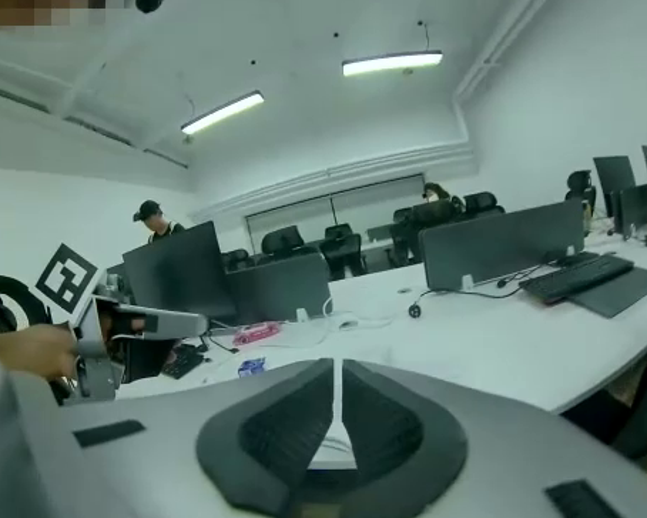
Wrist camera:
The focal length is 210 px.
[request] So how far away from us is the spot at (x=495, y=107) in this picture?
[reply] 2.114 m
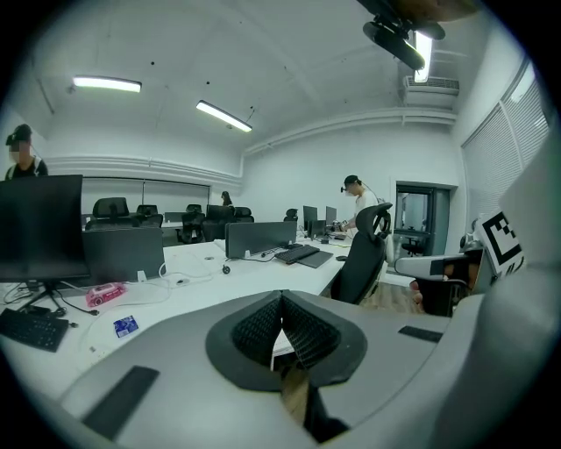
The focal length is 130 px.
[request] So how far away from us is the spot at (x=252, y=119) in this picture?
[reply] 2.659 m
